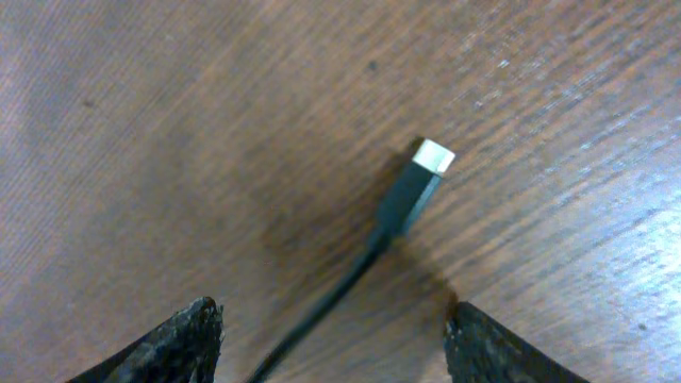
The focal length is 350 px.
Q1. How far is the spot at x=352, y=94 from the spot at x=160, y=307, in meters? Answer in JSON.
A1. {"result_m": 0.11}

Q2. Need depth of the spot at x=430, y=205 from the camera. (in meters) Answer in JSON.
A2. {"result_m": 0.10}

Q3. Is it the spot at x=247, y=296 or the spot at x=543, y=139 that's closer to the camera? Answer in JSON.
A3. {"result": "spot at x=543, y=139"}

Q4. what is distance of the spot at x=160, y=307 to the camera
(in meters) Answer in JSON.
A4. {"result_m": 0.13}

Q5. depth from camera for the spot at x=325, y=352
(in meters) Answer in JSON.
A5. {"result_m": 0.12}

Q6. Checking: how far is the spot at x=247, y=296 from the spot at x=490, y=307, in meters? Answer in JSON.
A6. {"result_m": 0.08}

